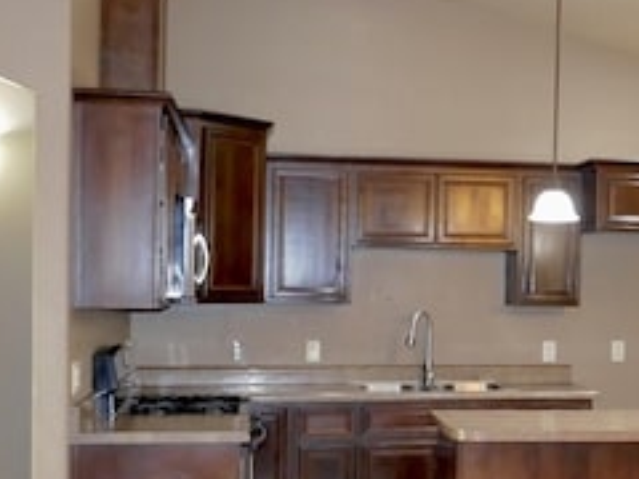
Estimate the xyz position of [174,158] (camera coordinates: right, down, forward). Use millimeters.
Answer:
(-570, -321, 5060)

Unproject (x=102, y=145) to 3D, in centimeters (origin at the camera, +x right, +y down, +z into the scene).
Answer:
(-79, -34, 471)

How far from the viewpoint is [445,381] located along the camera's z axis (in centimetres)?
694

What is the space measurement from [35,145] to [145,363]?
250 cm

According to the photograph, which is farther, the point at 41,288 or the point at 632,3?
the point at 632,3

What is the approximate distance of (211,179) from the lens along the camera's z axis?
6223mm

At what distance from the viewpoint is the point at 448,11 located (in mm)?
7098

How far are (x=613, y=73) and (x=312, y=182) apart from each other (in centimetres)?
195

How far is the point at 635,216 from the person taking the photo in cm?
660

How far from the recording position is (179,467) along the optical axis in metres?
4.63

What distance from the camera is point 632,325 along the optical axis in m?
7.04

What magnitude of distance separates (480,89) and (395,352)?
162cm

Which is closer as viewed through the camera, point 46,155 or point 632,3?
point 46,155

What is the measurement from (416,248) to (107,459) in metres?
2.77

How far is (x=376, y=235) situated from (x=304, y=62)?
1.10m

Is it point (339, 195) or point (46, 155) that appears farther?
point (339, 195)

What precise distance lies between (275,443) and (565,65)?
2.80 meters

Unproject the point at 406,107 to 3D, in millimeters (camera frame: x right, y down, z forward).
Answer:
(509, -761, 7043)

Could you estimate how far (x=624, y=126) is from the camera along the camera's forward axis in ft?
23.2

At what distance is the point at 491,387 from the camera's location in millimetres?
6892

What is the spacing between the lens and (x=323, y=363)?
6.96 meters
